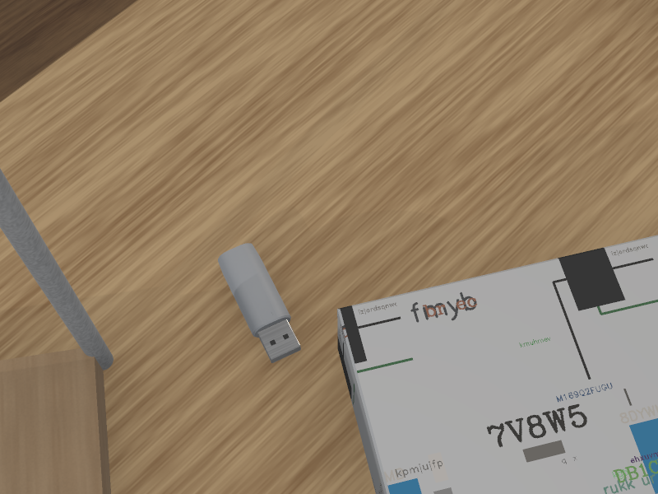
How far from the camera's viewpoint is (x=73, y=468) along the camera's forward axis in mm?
339

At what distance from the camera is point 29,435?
1.130 feet

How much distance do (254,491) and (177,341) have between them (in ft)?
0.209

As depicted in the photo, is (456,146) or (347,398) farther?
(456,146)

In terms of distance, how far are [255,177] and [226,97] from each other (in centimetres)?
4.1

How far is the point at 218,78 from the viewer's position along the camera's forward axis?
0.427m

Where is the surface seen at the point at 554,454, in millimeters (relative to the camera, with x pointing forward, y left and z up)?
(314, -71, -65)

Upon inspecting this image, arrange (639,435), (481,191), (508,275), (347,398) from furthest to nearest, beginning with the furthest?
(481,191) → (347,398) → (508,275) → (639,435)

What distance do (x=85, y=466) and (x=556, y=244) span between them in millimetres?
194

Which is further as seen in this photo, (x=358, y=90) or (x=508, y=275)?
(x=358, y=90)

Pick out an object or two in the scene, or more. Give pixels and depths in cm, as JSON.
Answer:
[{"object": "plug", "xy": [259, 300], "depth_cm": 37.0}]

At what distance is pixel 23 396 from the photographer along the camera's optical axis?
0.351 metres

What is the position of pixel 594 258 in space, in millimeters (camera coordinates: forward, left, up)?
(343, -91, -4)

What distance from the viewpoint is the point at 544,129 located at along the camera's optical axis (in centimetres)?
41.4

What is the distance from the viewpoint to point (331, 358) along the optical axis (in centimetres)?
37.1

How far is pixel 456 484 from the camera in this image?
1.018 ft

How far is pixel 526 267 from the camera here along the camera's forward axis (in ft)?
1.123

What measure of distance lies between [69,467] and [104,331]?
57mm
